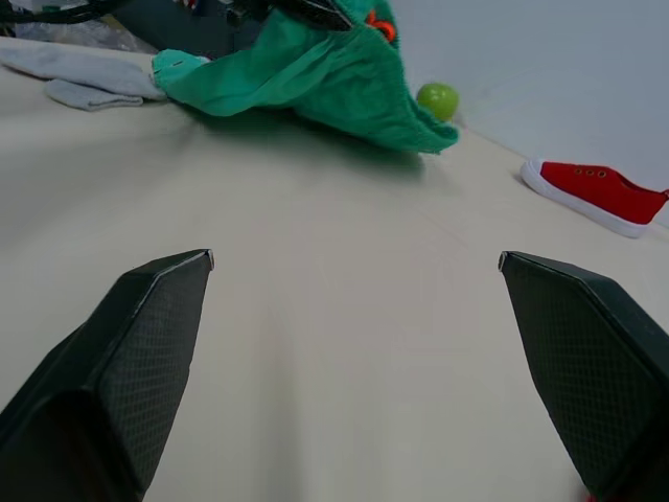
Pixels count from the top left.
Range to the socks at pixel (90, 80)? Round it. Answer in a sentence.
It's 0.44 m away.
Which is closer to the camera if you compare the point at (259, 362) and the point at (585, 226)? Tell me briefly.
Looks like the point at (259, 362).
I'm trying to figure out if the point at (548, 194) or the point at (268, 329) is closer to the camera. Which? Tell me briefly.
Closer: the point at (268, 329)
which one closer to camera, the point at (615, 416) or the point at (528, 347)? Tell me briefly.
Going with the point at (615, 416).
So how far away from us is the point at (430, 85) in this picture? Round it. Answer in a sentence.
The depth is 0.74 m.
